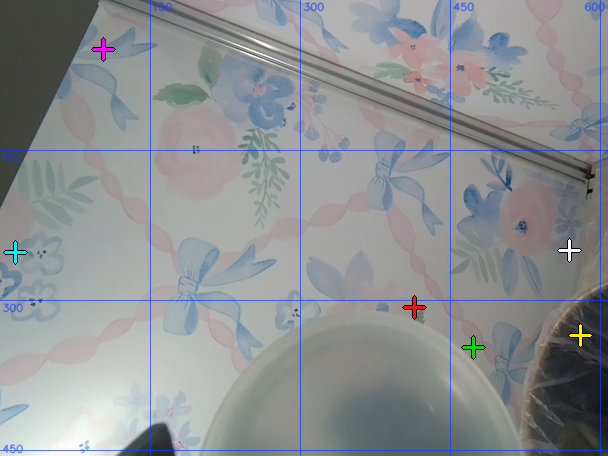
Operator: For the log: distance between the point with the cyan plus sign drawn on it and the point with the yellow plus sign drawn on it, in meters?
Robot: 0.736 m
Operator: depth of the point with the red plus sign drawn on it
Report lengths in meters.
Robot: 0.713 m
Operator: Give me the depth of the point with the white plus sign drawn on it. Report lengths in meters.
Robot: 0.741 m
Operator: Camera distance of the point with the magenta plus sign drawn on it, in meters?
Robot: 0.731 m
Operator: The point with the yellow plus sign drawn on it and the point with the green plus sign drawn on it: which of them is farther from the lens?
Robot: the point with the green plus sign drawn on it
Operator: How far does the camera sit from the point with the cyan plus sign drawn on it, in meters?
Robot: 0.668 m
